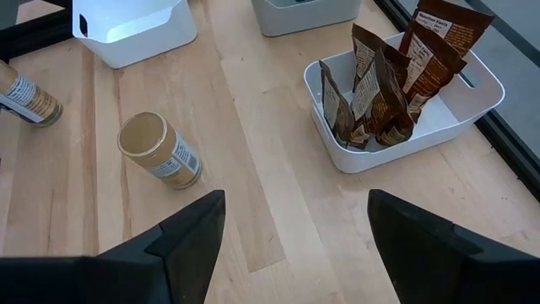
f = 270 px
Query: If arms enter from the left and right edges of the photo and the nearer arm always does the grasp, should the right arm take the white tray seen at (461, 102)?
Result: Yes.
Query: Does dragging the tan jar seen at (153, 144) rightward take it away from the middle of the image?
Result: No.
